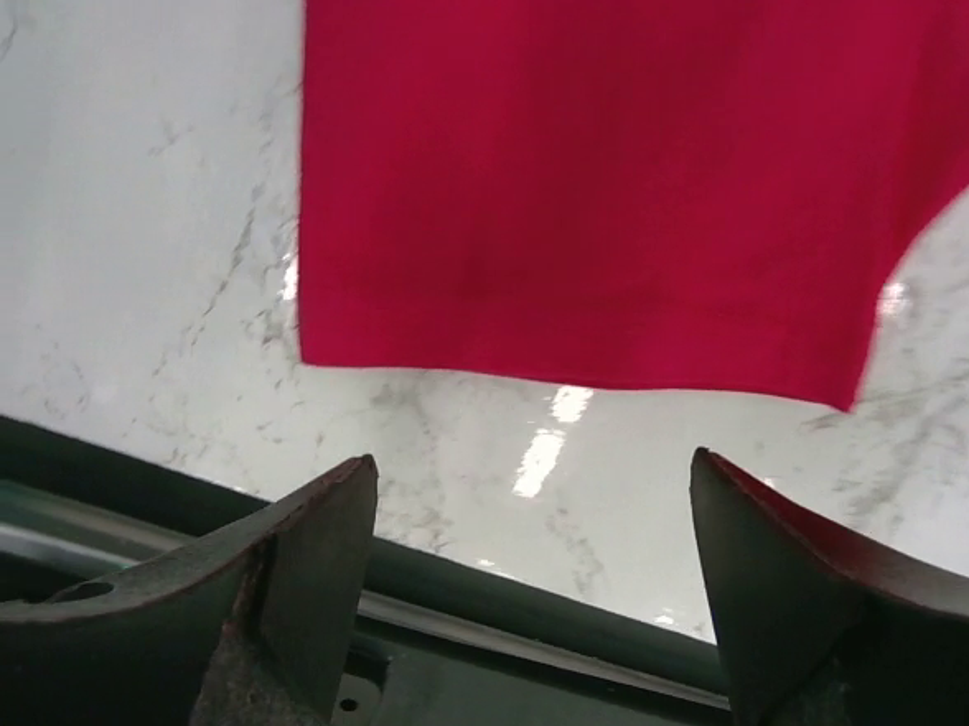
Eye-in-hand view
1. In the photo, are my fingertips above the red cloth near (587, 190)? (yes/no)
No.
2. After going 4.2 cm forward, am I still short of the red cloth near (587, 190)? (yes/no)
Yes.
